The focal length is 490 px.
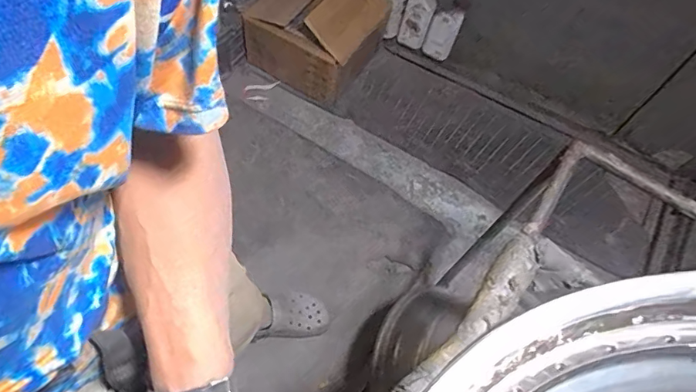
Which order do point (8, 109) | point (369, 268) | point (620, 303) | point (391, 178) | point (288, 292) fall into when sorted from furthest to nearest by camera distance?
point (391, 178) > point (369, 268) > point (288, 292) > point (620, 303) > point (8, 109)

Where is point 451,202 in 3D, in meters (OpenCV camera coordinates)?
(0.318, 0.020, 1.558)

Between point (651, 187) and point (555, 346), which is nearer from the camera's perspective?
point (555, 346)

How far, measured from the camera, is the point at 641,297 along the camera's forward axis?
0.493 meters

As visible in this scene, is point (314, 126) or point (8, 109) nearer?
point (8, 109)

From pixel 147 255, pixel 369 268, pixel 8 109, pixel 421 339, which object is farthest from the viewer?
pixel 369 268

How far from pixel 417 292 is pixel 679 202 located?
1.808ft

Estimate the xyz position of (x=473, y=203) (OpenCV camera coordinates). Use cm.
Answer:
(38.7, 2.2, 157.1)

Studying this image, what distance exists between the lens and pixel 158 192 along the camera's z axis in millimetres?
315

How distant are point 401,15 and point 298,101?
47.4cm

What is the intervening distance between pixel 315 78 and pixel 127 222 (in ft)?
4.343

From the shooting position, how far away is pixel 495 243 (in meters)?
1.532

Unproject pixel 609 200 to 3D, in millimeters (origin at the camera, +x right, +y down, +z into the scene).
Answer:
(826, 12, 1643)

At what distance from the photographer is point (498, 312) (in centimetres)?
54.9

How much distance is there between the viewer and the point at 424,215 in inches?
59.58

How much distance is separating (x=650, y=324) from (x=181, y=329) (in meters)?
0.428

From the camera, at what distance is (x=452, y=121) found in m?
1.770

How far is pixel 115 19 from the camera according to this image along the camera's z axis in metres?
0.176

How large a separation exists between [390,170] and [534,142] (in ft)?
1.710

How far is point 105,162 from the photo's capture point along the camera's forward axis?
0.220 metres

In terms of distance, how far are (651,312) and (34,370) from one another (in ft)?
1.687

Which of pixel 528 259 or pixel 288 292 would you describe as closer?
pixel 528 259

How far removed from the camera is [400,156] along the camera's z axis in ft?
5.257
